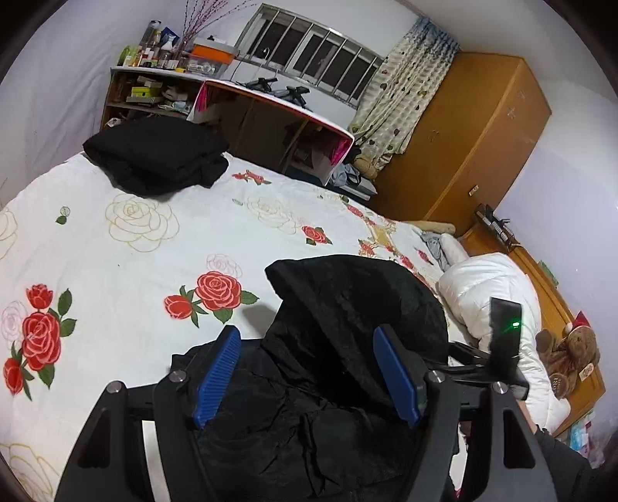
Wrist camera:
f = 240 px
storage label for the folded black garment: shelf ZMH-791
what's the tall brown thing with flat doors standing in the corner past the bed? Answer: it's a wooden wardrobe.
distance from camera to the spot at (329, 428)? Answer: Roughly 9.3 inches
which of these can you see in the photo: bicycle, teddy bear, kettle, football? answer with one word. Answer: teddy
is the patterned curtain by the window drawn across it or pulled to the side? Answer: pulled to the side
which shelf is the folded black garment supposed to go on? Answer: it should go on shelf ZMH-791.
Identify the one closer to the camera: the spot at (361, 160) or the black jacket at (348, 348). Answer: The black jacket at (348, 348)
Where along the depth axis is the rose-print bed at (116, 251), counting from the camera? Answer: Roughly 12.9 inches
